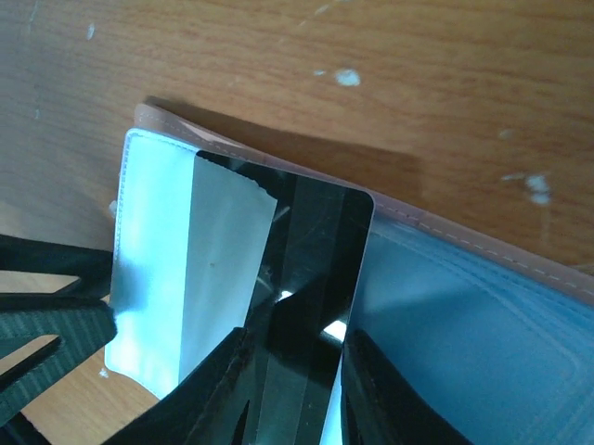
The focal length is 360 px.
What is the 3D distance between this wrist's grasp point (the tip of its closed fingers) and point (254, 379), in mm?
17

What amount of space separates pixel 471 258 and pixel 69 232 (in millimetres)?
171

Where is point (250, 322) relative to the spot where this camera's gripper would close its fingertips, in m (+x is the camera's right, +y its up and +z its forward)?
(-0.014, 0.005, 0.002)

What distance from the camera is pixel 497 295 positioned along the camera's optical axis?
77 mm

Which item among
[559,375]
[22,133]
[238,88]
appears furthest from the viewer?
[22,133]

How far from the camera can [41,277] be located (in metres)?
0.192

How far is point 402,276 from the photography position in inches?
3.38

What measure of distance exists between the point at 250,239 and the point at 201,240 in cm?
1.8

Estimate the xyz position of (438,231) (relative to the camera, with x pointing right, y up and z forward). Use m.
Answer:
(0.033, -0.002, 0.085)

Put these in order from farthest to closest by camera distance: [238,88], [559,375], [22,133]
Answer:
[22,133] > [238,88] > [559,375]

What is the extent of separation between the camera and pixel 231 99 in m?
0.107

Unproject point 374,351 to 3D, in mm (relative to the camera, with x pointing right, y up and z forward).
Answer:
(16, -28, 76)

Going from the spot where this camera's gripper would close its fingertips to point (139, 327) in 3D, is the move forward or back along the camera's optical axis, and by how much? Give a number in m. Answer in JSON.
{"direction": "forward", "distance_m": 0.030}

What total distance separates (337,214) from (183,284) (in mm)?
56

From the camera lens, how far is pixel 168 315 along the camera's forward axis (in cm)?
11.8

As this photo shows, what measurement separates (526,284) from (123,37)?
0.141 m

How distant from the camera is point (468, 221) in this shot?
3.22 inches

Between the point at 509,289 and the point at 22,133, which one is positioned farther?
the point at 22,133

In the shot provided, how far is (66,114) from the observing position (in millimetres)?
151

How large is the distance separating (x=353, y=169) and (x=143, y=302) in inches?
3.26

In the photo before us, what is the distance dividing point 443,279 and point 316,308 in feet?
0.100

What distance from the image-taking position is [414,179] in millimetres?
86

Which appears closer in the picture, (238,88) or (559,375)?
(559,375)

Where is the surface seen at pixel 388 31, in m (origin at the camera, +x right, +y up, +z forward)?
(0.021, 0.043, 0.082)

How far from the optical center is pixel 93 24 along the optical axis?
0.427 ft

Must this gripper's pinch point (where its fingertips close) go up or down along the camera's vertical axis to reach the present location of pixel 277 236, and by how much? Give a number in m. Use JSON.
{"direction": "up", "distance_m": 0.029}

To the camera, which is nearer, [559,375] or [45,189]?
[559,375]
